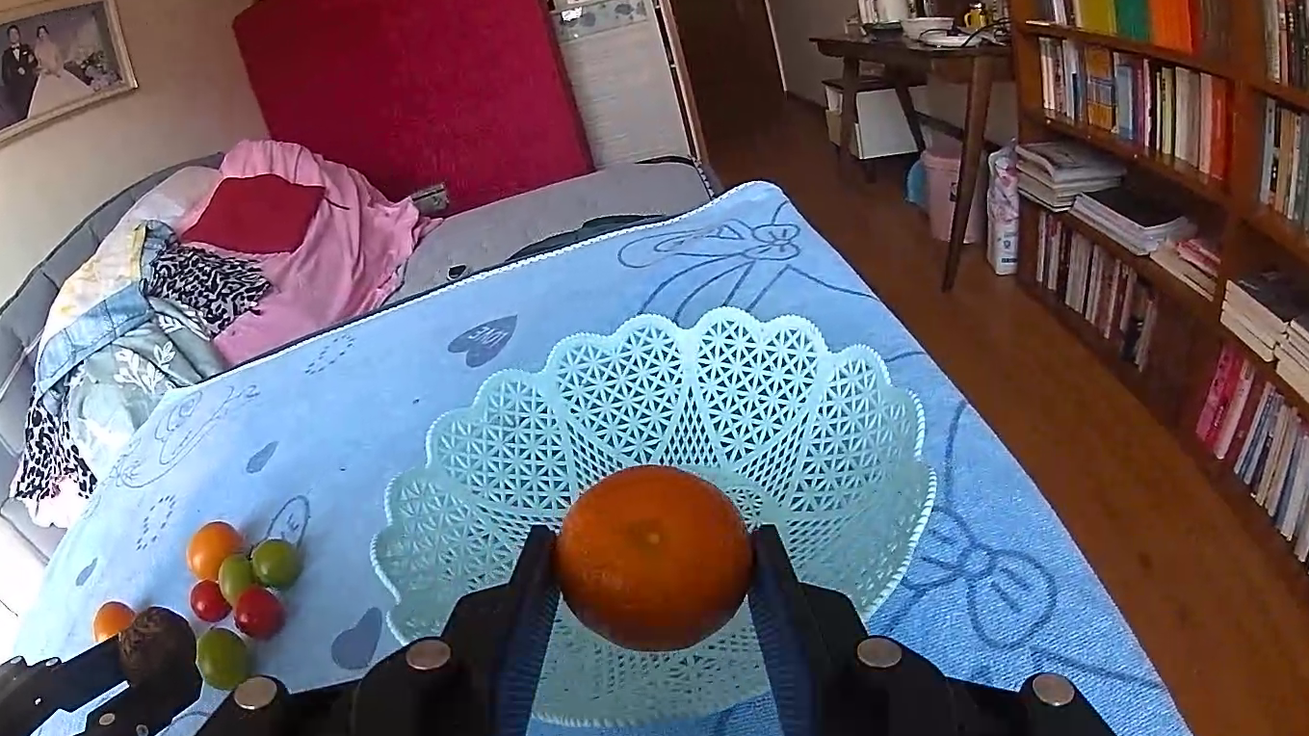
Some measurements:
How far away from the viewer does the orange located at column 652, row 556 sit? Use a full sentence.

From where the picture was taken, the orange located at column 652, row 556 is about 0.106 m away.

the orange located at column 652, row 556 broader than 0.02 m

Yes

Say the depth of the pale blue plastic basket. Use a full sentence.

The range from the camera to the pale blue plastic basket is 0.262 m.

